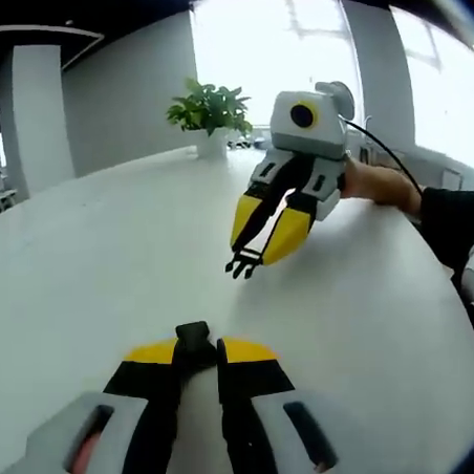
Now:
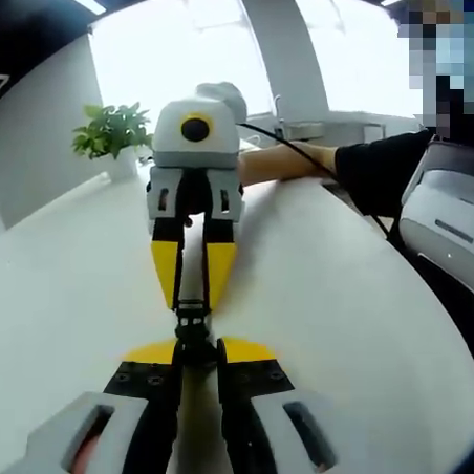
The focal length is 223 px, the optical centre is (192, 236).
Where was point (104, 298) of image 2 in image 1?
[200, 258]
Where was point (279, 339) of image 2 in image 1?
[364, 334]
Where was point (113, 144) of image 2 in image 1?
[209, 121]
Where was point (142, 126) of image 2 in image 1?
[239, 111]
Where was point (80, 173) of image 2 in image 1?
[166, 142]
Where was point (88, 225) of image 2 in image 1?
[178, 190]
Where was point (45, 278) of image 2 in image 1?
[129, 226]
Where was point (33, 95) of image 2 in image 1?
[126, 59]
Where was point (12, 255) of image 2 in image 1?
[88, 198]
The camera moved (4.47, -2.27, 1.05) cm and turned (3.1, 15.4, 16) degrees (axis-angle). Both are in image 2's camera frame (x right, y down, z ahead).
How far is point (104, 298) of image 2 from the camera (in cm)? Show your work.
Match in image 1: (200, 258)
Lens distortion: too large to triangulate
Depth ≈ 20.2 cm
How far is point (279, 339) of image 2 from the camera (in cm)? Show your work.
Match in image 1: (364, 334)
Lens distortion: too large to triangulate
Depth ≈ 12.3 cm
